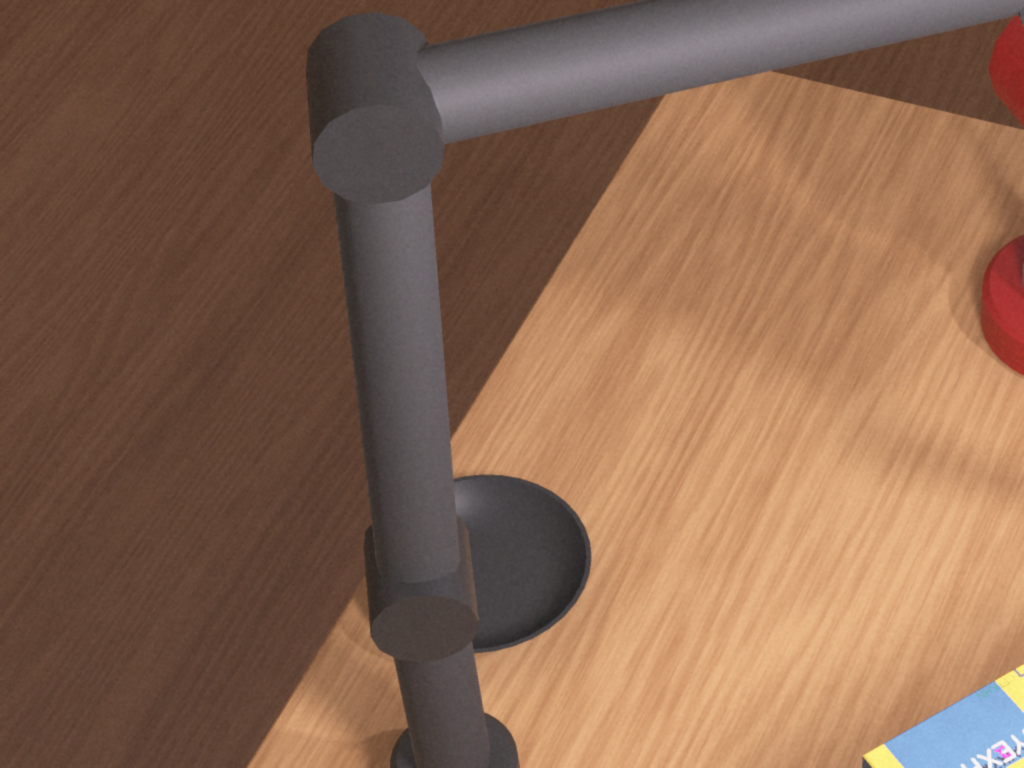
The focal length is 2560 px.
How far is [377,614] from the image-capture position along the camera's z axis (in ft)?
3.99

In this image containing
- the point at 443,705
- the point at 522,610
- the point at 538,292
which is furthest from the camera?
the point at 538,292

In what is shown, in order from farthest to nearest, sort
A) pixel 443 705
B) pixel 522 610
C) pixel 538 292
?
pixel 538 292 → pixel 522 610 → pixel 443 705

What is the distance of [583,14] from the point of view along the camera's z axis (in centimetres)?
104.9

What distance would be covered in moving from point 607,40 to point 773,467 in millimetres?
526

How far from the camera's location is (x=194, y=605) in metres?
2.55

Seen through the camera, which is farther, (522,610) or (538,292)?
(538,292)

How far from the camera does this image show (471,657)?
128.3cm

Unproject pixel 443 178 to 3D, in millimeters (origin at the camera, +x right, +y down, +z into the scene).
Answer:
(-79, -236, 2939)

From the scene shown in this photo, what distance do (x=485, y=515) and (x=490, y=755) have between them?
189mm

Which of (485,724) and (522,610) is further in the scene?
(522,610)

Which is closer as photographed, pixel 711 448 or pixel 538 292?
pixel 711 448

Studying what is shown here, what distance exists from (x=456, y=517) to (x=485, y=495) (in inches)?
11.45

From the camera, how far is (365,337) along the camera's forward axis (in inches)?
43.10

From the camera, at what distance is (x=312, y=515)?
2.62 meters

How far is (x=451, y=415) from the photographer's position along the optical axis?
269.1 cm

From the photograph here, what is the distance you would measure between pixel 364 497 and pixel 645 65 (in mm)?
1614

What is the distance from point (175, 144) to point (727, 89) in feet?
4.56

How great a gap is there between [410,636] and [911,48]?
1.93 meters

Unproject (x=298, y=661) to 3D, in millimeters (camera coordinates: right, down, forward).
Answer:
(-208, 270, 2492)

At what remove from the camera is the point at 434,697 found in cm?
128.2

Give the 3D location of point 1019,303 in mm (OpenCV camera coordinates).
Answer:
(305, -48, 1538)

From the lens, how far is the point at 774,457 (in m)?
1.52
